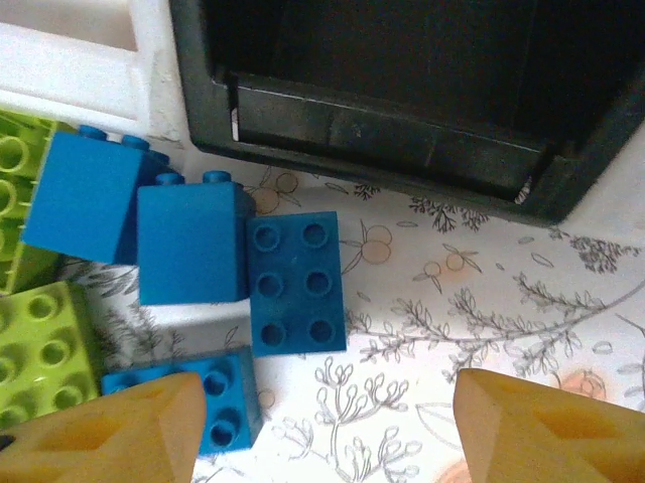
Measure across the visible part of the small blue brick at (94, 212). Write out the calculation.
Real span ≈ 3.8 cm
Opposite edges: (81, 257), (115, 143)
Span in pixels = √((115 − 81)² + (257 − 143)²) = 119 px
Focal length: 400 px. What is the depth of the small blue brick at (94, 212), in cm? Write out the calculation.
Depth = focal length × real span / span in pixels = 400 × 3.8 / 119 = 12.8 cm
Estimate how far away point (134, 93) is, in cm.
12.1
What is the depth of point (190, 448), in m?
0.085
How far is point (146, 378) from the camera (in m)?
0.132
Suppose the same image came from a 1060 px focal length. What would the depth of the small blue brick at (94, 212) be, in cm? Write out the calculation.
Depth = focal length × real span / span in pixels = 1060 × 3.8 / 119 = 33.8 cm
